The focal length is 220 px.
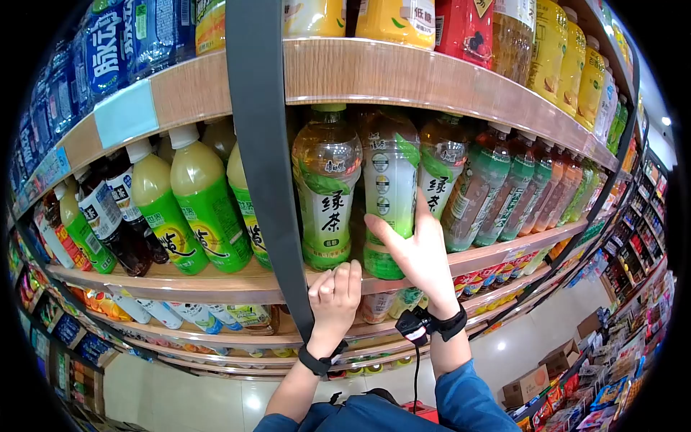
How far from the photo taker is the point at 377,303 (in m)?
0.40

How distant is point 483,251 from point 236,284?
1.223 feet

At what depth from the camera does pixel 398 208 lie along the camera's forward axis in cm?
22.5

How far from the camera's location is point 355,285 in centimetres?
25.6

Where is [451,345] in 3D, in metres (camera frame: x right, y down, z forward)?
(0.151, 0.176, 0.250)

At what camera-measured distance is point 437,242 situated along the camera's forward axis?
0.749ft

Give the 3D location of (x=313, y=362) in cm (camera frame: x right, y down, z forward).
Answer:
(-4.6, 20.8, 27.6)

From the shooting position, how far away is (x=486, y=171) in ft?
0.71

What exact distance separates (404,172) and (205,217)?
213 millimetres

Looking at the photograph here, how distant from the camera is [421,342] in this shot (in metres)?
0.27

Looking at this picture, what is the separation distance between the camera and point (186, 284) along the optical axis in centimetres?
24.2

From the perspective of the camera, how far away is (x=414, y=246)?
0.22m

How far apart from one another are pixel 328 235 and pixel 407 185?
100mm

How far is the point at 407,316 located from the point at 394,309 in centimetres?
21.8

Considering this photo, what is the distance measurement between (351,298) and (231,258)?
164mm

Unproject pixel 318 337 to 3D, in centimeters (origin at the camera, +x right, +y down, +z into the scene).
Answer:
(-3.7, 16.9, 28.7)

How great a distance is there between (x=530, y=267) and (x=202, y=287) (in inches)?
33.45

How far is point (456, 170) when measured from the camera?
0.751ft
